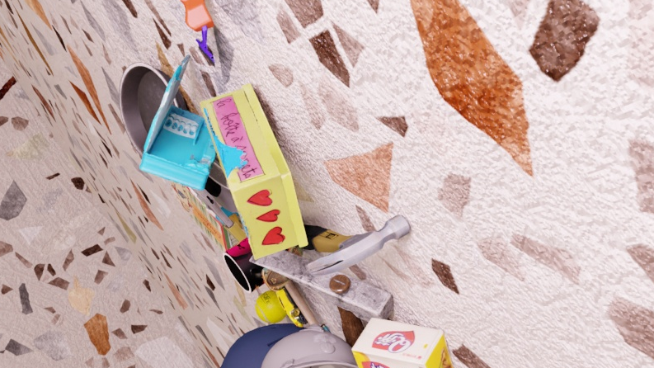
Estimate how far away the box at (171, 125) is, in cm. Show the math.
Edge pixels: (189, 56), (147, 173)
True span: about 17.9 cm
Apparent span = sqrt((189 - 147)^2 + (173 - 56)^2) = 124 px
Focal length: about 760 px
Distance from the camera = focal length * true span / apparent span = 760 * 17.9 / 124 = 109.7 cm
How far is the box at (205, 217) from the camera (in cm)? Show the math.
Edge pixels: (174, 185), (244, 239)
True span: about 17.6 cm
Apparent span = sqrt((244 - 174)^2 + (239 - 185)^2) = 88 px
Distance from the camera = focal length * true span / apparent span = 760 * 17.6 / 88 = 152.0 cm
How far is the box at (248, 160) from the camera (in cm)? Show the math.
Edge pixels: (227, 93), (285, 250)
True span: about 21.5 cm
Apparent span = sqrt((285 - 227)^2 + (250 - 93)^2) = 167 px
Distance from the camera = focal length * true span / apparent span = 760 * 21.5 / 167 = 97.8 cm
